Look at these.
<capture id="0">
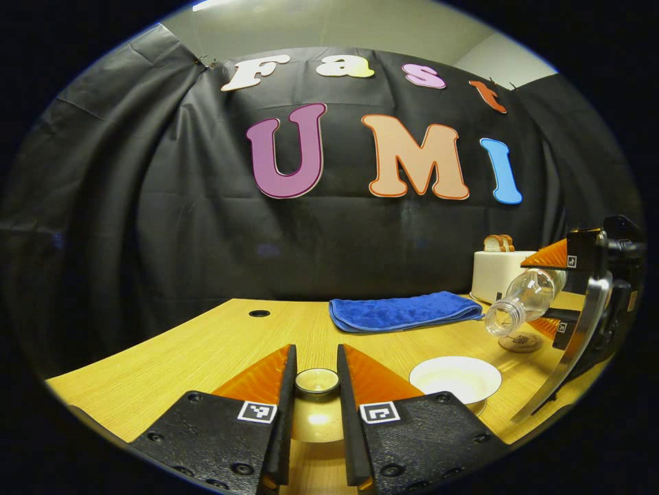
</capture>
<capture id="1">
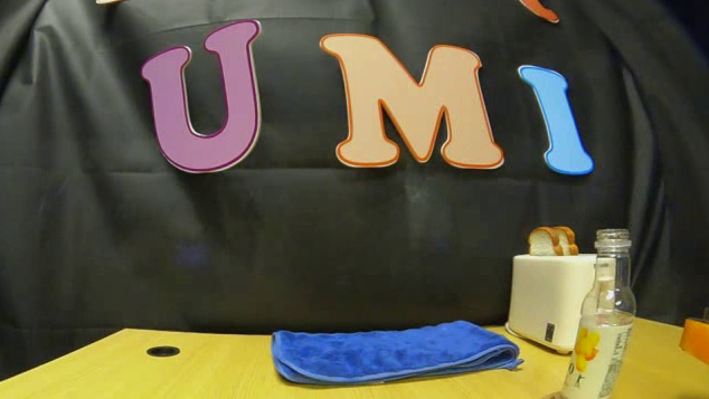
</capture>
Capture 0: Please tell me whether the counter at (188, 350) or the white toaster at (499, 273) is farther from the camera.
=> white toaster
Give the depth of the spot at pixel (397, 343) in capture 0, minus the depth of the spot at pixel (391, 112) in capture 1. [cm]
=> -31.6
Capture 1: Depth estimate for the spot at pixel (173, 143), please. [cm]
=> 58.8
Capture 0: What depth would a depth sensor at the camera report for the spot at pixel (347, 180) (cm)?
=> 58.3
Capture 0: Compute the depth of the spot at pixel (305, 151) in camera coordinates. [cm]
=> 54.2
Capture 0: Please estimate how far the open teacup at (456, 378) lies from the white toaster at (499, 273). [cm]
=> 37.3
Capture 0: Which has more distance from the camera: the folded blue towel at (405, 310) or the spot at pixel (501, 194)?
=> spot at pixel (501, 194)
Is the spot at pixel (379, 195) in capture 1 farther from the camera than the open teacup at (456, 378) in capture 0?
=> Yes
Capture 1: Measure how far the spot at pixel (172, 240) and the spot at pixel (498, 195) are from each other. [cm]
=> 61.4
